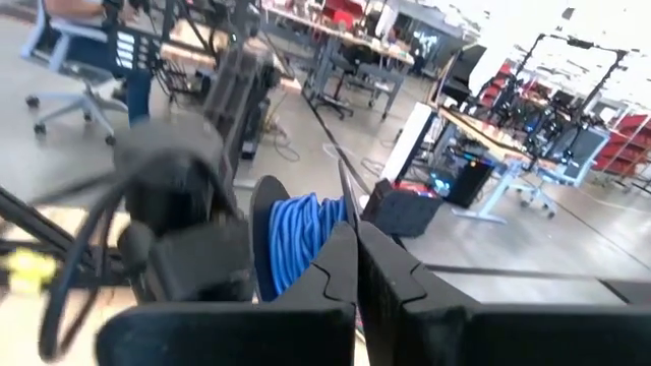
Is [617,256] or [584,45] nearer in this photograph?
[584,45]

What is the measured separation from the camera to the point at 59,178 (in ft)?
6.11

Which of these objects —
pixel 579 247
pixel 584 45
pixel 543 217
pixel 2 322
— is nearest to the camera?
pixel 2 322

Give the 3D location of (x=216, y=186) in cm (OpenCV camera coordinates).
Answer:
(-7.6, 0.5, 22.7)

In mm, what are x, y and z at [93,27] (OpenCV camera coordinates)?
(-1327, -866, 1847)

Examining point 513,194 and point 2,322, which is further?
point 513,194

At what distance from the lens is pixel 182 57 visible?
1782 mm

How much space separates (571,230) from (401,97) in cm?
314.2

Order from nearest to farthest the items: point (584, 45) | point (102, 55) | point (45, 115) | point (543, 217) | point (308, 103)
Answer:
point (102, 55), point (45, 115), point (584, 45), point (543, 217), point (308, 103)

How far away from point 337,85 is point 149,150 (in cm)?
506.8

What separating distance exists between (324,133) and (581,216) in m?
3.57

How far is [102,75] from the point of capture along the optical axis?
6.867 feet

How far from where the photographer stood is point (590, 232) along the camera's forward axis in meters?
3.91

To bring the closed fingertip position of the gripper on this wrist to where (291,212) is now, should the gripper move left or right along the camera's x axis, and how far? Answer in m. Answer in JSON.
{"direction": "left", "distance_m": 0.024}

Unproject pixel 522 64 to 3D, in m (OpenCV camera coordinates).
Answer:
(2.107, -1.225, 3.450)

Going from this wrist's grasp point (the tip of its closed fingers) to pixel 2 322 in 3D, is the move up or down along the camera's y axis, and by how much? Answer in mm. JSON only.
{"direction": "down", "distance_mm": 176}

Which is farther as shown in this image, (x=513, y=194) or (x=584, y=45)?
(x=513, y=194)

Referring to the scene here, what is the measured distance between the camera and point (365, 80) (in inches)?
209.03

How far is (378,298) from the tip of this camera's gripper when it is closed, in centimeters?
3.7

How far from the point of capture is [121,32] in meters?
1.76

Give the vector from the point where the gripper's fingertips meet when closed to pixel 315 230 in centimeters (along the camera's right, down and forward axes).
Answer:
(-1.4, 0.2, 2.1)

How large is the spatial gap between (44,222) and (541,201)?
5017 mm

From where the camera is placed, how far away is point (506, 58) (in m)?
3.52

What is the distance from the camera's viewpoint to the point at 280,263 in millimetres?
128

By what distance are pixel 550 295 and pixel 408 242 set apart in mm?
1178

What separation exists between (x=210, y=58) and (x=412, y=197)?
159.7 cm

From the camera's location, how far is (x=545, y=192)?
15.161 feet
